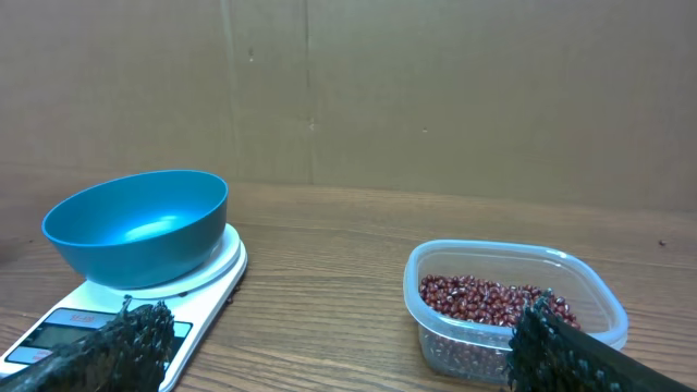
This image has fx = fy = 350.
**Question:** what sideways move puts the gripper in line with the blue bowl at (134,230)? (Unit: centimetres) Round it.
**Answer:** left: 25

**Question:** what sideways move puts the gripper in line with the white scale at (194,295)? (Unit: centimetres) Round it.
**Answer:** left: 15

**Question:** how far do I still have to push forward to be even with the blue bowl
(Unit: centimetres) Round it. Leave out the unit.
**Answer:** 29

